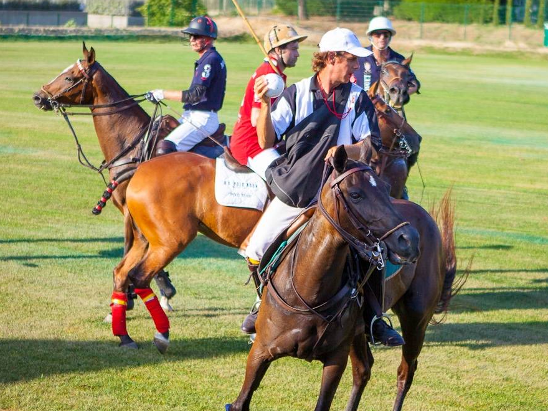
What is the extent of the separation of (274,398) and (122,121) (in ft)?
13.9

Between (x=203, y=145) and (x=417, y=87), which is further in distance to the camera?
(x=417, y=87)

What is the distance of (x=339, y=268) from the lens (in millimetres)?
5839

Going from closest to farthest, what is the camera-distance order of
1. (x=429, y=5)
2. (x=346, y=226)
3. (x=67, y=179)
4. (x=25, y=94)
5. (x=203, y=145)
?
(x=346, y=226), (x=203, y=145), (x=67, y=179), (x=25, y=94), (x=429, y=5)

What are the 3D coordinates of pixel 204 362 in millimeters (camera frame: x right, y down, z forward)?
(-615, 1403, 8537)

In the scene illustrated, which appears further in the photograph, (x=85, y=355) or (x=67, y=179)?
(x=67, y=179)

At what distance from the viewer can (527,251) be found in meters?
13.1

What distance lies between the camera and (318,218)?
19.2 feet

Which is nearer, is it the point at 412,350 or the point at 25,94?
the point at 412,350

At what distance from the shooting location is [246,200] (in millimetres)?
8443

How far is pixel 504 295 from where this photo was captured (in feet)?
36.5

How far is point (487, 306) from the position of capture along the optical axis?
10.7 meters

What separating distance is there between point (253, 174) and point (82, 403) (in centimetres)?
241

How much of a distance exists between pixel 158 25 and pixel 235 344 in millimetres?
54270

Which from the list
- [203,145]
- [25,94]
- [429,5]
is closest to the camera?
[203,145]

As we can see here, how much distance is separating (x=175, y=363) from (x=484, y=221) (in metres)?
7.53

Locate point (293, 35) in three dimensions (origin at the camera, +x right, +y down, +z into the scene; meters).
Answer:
(0.16, -1.36, 7.55)

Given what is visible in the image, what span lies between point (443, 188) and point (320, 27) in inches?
1849

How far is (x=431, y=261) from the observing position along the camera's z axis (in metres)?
6.91

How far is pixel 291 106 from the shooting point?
6.65 metres

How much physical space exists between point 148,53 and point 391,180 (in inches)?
1292

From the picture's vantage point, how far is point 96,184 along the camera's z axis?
16513mm

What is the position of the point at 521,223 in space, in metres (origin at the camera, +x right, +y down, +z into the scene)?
(3.88, 0.29, 14.64)
